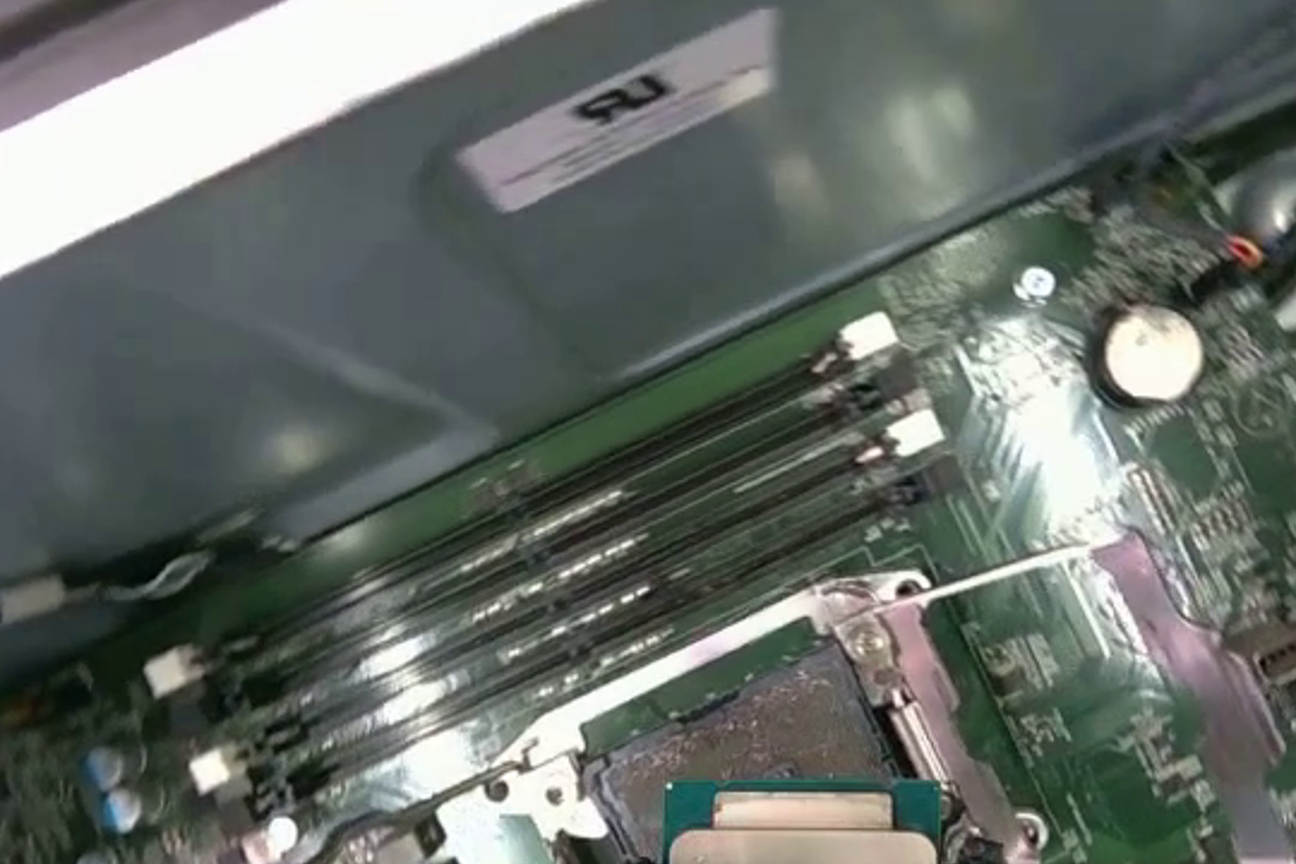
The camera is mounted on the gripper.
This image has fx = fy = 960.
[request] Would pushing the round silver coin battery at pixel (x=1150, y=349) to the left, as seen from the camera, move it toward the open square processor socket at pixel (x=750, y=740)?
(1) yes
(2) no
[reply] 1
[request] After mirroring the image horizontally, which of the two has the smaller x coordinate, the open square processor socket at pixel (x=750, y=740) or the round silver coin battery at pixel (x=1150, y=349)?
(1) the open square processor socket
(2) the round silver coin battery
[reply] 2
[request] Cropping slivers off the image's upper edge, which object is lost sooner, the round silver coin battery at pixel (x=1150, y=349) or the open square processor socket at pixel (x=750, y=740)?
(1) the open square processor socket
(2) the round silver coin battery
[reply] 2
